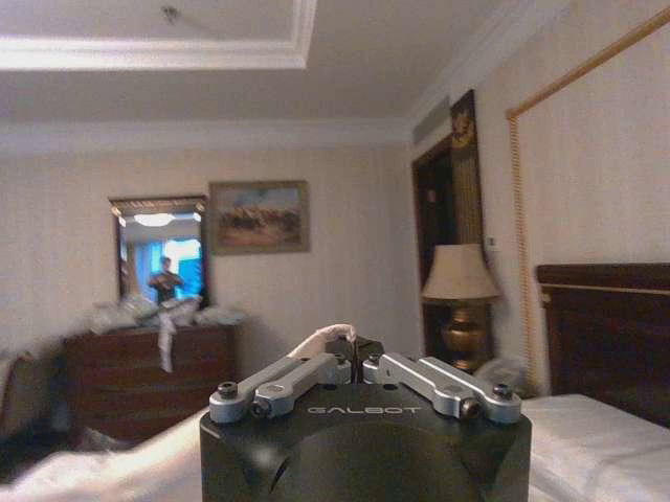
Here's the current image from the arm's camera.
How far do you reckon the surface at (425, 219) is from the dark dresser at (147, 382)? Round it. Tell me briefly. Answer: Estimated: 2.5 metres.
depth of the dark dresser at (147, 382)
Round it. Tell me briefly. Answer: Around 2.9 metres.
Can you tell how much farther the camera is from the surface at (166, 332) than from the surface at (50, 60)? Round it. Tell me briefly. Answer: Just about 0.5 metres.
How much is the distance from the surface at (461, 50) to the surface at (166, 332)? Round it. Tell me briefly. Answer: ~2.7 metres
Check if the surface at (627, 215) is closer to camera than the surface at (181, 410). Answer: Yes.
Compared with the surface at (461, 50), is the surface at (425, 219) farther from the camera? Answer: Yes.
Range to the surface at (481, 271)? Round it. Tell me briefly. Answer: Approximately 2.2 metres.
